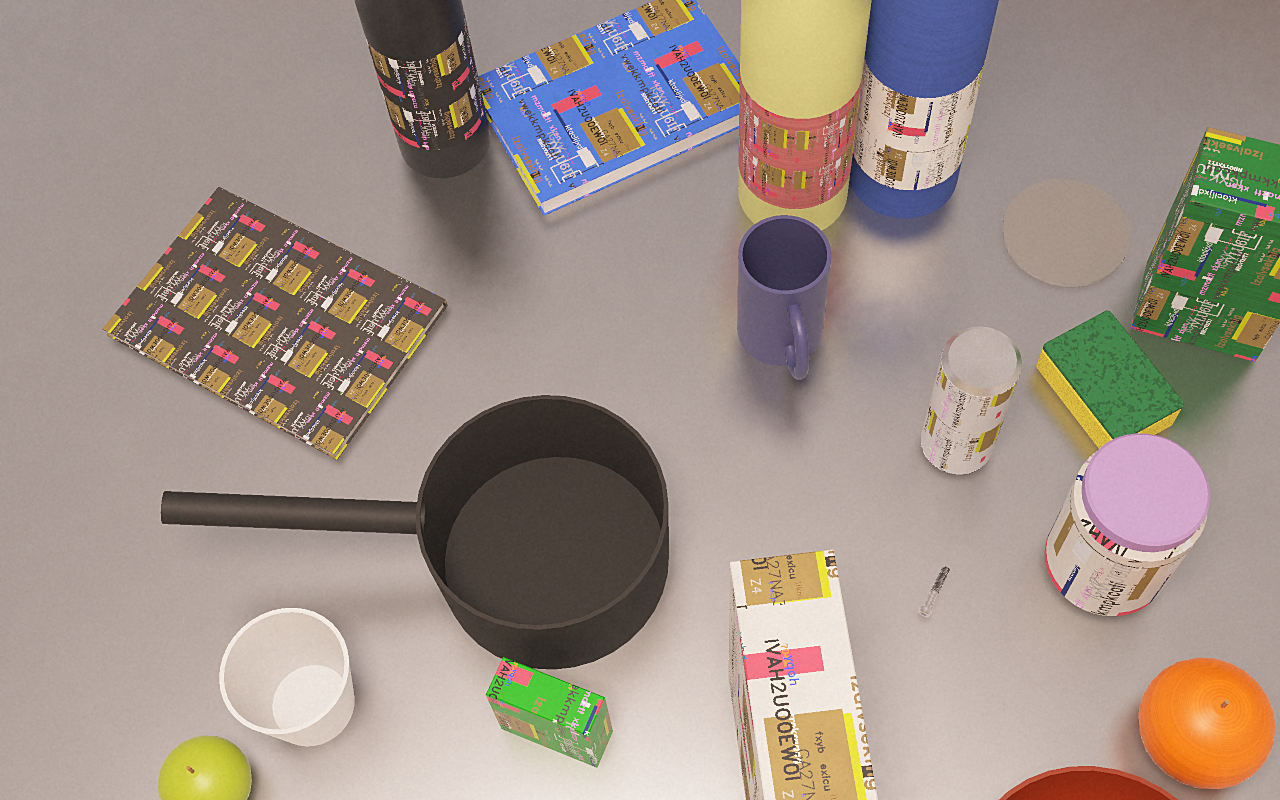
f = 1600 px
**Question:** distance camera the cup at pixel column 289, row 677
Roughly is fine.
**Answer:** Maybe 112 cm.

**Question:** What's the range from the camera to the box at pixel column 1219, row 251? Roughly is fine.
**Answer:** I'd say 110 cm.

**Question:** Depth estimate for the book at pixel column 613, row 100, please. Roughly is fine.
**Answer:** 131 cm.

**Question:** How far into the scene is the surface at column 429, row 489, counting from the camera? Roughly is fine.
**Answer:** Its depth is about 109 cm.

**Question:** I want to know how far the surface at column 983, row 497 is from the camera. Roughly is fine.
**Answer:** The depth is 116 cm.

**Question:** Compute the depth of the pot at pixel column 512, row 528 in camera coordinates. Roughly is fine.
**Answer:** Close to 116 cm.

